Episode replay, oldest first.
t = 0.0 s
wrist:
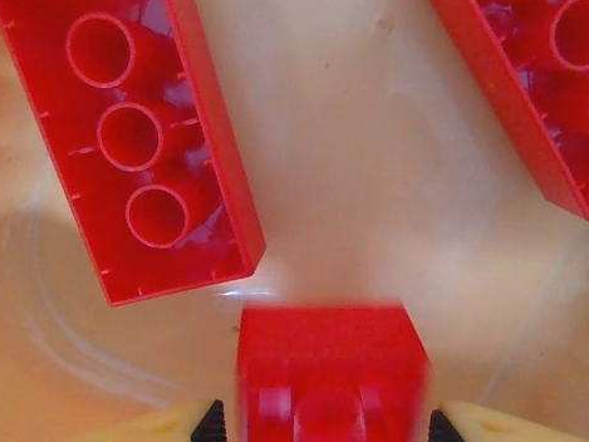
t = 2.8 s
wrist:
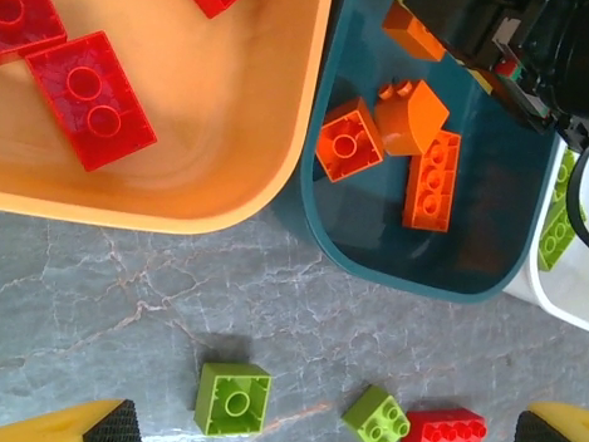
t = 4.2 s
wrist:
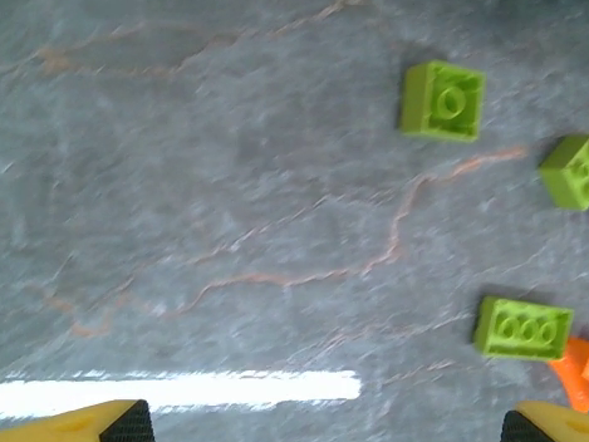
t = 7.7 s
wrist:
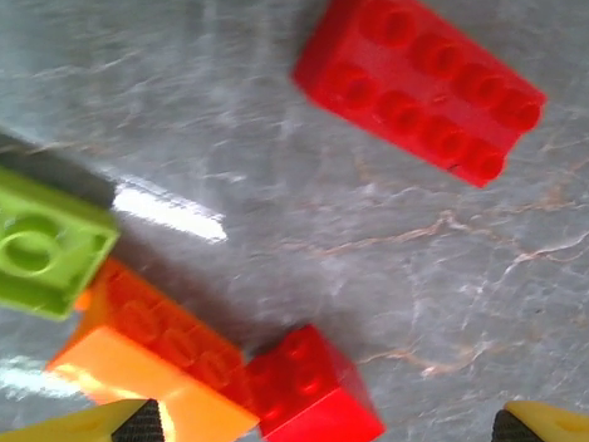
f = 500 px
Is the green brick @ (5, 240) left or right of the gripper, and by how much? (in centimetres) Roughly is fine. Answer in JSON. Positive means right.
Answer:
{"right_cm": -8}
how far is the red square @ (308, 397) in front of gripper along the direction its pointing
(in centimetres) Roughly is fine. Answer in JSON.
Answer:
{"result_cm": 5}
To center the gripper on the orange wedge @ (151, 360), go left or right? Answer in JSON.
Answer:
{"result": "left"}
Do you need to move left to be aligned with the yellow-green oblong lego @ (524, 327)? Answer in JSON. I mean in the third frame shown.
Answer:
{"result": false}
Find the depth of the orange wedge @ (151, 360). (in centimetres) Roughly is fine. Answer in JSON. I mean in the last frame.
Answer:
{"result_cm": 13}
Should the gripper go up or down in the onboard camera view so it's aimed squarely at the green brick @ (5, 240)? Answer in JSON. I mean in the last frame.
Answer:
{"result": "up"}
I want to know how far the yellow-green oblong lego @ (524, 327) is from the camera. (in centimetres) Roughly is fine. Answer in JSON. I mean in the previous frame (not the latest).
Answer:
{"result_cm": 28}
